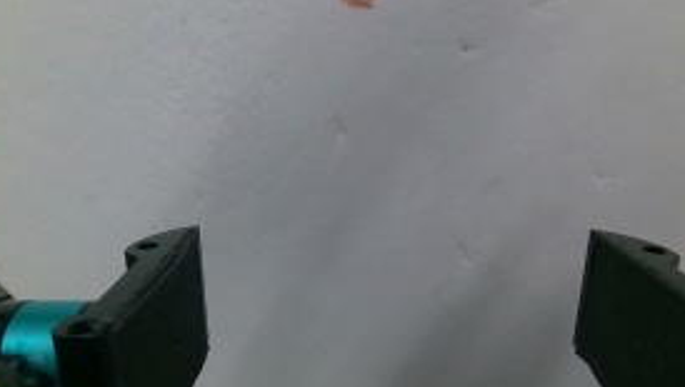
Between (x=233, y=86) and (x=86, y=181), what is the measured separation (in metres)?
0.05

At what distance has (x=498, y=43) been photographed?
130mm

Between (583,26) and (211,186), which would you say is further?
(211,186)

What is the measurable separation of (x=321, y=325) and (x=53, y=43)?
0.366 feet

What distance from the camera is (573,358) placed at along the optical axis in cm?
12.8

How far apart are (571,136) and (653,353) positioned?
61mm

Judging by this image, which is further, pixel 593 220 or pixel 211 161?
pixel 211 161

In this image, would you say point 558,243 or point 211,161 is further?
point 211,161

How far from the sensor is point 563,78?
0.416 ft

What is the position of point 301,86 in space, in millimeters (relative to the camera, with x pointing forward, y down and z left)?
(141, -27, 11)

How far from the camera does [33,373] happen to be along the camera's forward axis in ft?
0.24

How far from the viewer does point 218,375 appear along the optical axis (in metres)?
0.15

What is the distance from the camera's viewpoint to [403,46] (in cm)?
13.5

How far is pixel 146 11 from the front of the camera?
15.1 centimetres

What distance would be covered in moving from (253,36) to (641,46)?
3.62 inches

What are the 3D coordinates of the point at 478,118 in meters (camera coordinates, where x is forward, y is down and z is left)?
(0.131, -0.018, -0.032)

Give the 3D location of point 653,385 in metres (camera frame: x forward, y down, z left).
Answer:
(0.078, 0.028, -0.046)

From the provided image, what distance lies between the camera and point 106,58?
154 millimetres

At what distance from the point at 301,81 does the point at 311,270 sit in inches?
1.93

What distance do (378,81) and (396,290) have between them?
0.173 ft

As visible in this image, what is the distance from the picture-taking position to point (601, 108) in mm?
125
